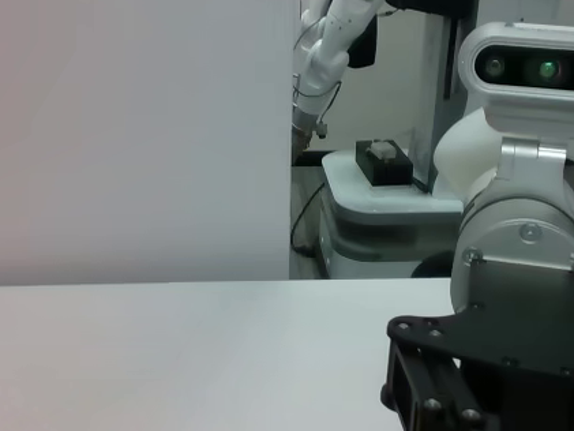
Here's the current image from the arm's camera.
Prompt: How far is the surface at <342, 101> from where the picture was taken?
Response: Roughly 2.732 m from the viewpoint.

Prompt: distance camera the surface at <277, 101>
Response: That's 0.695 m.

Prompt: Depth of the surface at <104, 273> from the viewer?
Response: 0.749 m from the camera.

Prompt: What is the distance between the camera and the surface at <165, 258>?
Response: 0.748 m, roughly.

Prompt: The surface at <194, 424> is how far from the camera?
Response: Maybe 0.556 m.

